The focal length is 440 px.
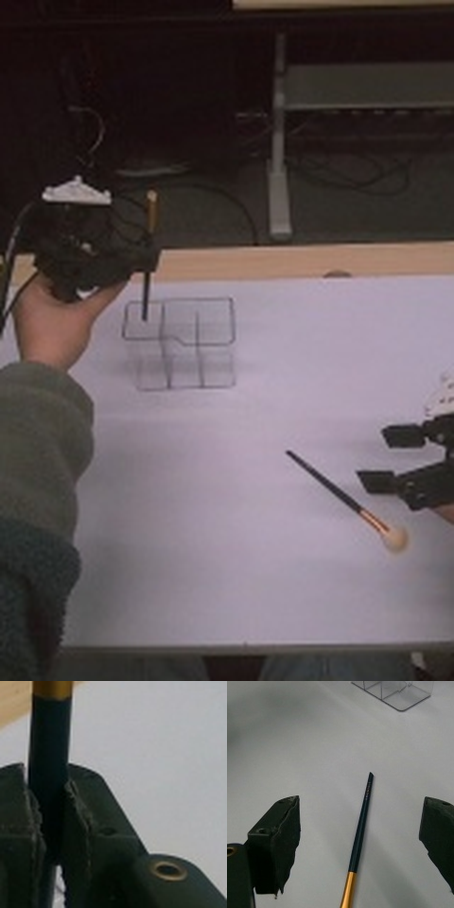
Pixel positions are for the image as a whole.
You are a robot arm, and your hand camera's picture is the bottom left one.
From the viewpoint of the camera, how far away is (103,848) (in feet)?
0.262

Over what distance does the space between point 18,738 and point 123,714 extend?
0.109 m

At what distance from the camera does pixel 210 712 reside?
0.463m

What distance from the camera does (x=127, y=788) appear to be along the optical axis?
37.0cm

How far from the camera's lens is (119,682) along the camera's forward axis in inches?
17.96

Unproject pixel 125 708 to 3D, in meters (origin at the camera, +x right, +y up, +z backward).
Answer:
(0.010, 0.083, -0.432)

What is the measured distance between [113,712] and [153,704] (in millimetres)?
46

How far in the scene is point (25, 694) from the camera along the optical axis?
44.0cm

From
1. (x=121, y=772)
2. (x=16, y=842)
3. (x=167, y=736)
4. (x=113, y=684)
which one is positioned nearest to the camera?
(x=16, y=842)

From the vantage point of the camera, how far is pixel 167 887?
0.071m

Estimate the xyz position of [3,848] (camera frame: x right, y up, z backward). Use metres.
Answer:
(-0.019, -0.010, -0.075)

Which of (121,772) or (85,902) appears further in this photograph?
(121,772)

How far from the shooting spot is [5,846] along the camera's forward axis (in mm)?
75

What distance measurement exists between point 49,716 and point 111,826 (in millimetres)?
25

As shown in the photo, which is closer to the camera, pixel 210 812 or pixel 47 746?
pixel 47 746

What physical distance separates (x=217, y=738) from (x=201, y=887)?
1.258ft

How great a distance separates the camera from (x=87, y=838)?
3.17 inches

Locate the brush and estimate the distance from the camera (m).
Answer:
[51,714], 0.086 m
